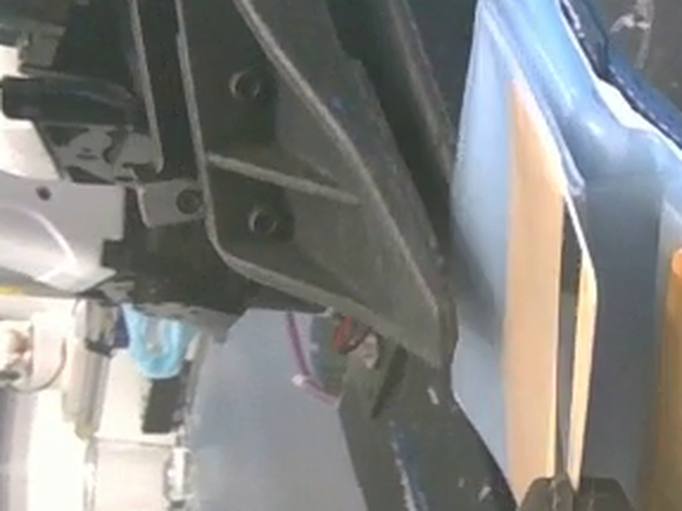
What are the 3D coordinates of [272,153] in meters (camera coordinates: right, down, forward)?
(-0.013, -0.021, 0.225)

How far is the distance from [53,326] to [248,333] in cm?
82.3

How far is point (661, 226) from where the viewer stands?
0.438 ft

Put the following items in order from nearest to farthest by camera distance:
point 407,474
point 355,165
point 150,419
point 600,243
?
point 600,243, point 355,165, point 407,474, point 150,419

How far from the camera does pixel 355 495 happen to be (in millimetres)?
599

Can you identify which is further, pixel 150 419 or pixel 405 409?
pixel 150 419

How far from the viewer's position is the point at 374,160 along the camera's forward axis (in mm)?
191

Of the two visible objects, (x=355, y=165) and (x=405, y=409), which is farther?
(x=405, y=409)

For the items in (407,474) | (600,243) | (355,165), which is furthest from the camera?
(407,474)

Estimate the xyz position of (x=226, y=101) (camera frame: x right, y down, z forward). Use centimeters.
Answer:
(-2.1, -3.1, 22.5)

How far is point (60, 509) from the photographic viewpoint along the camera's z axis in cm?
285.0

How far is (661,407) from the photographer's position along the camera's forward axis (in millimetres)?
139

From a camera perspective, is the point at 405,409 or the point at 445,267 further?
the point at 405,409

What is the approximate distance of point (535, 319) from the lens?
0.16 m

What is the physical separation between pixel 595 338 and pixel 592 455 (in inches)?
0.68

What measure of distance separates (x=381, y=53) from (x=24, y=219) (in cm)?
33.7

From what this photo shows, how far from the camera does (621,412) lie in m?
0.14

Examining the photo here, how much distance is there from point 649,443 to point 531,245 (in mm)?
35

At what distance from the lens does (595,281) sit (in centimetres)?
13.2

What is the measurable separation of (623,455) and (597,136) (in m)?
0.04

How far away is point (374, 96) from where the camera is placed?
198 millimetres

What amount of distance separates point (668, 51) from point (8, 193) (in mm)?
307

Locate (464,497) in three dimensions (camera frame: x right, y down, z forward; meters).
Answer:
(0.056, 0.110, 0.463)
